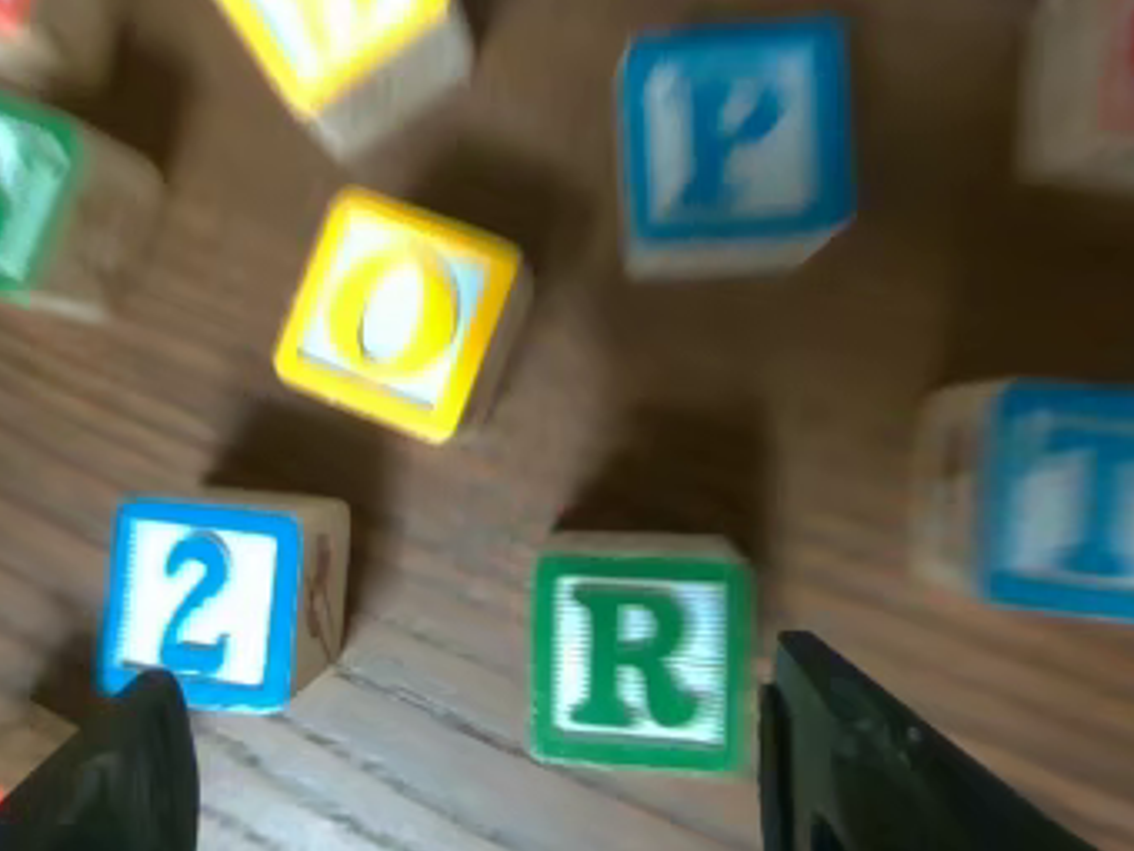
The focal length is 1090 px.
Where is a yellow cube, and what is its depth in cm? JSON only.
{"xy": [415, 285], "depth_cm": 16.1}
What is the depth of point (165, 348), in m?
0.198
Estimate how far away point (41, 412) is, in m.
0.201
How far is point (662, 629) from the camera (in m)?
0.152
